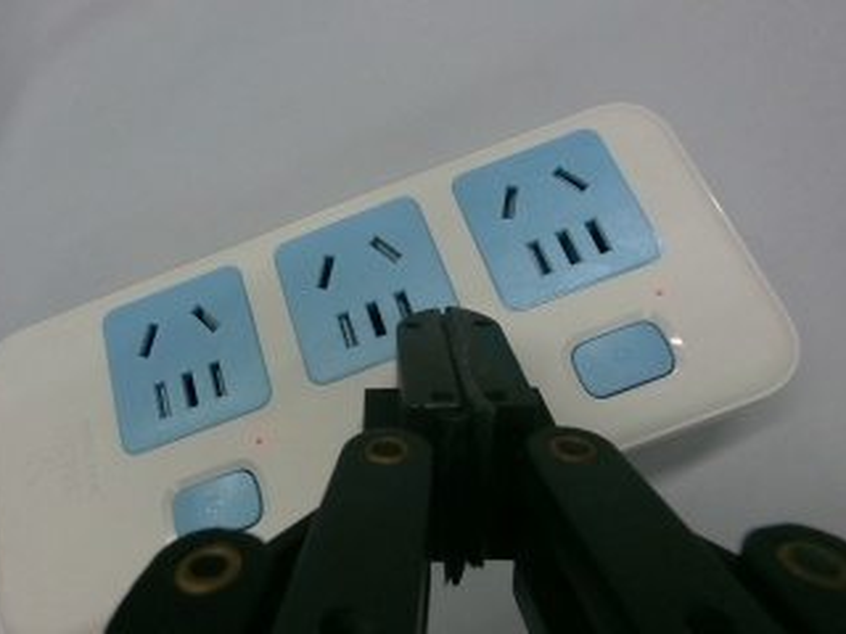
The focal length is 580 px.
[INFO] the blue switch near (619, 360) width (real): 1 centimeter
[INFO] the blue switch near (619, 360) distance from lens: 11 centimeters
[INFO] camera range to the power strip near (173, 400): 12 centimeters
